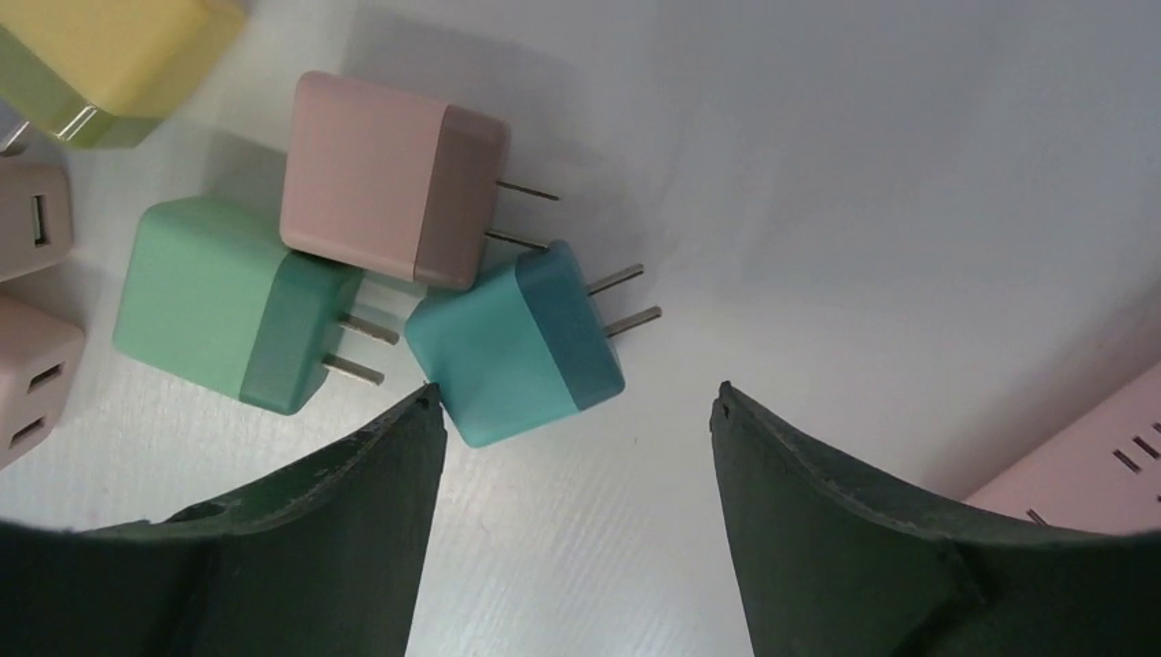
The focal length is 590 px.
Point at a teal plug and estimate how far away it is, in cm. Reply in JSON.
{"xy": [509, 338], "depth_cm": 14.5}
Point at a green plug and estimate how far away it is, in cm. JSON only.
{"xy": [236, 318], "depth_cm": 13.7}
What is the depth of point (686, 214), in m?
0.165
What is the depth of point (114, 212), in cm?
15.2
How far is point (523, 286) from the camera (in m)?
0.141
